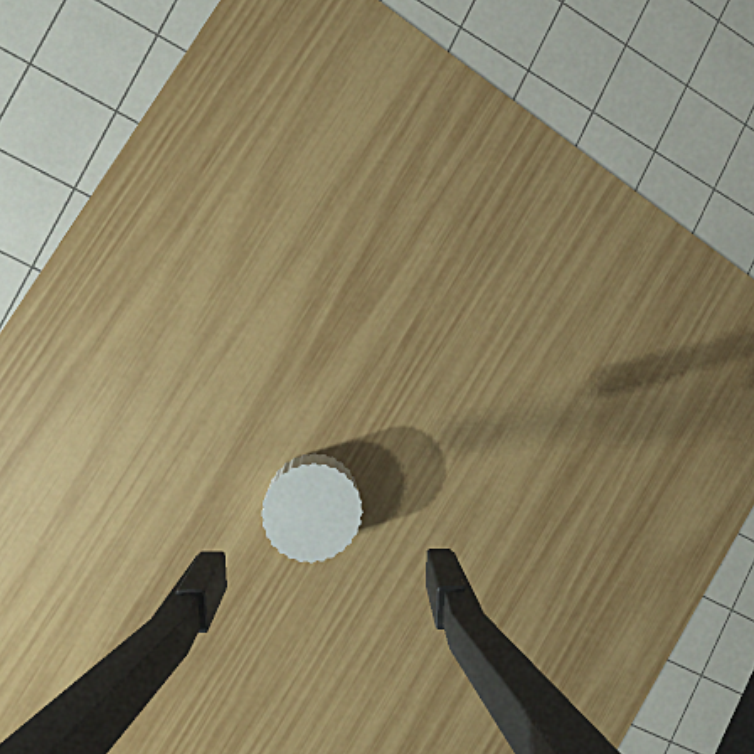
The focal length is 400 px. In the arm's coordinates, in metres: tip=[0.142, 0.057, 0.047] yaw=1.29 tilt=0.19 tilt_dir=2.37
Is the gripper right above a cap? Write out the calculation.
Cap: pixel (312, 509)
Going straight down, the gripper lands at: (324, 501)
Gap right in the image ≈ -0.006 m
Gap up in the image ≈ -0.004 m
Image right, in the arm's axes = (cos(yaw), sin(yaw)) = (cos(1.29), sin(1.29)) = (0.277, 0.961)
Image up, in the arm's axes = (-sin(yaw), cos(yaw)) = (-0.961, 0.277)
Move = gap right × image right + gap up × image up = -0.006 × (0.277, 0.961) + (-0.004) × (-0.961, 0.277) = (0.002, -0.007) m
Goal = tip + move = (0.142, 0.057) + (0.002, -0.007) = (0.144, 0.050) m
Distance to move = √(0.002² + (-0.007)²) = 0.007 m
Lined up (within 0.02 m)? 0.007 < 0.02, so yes
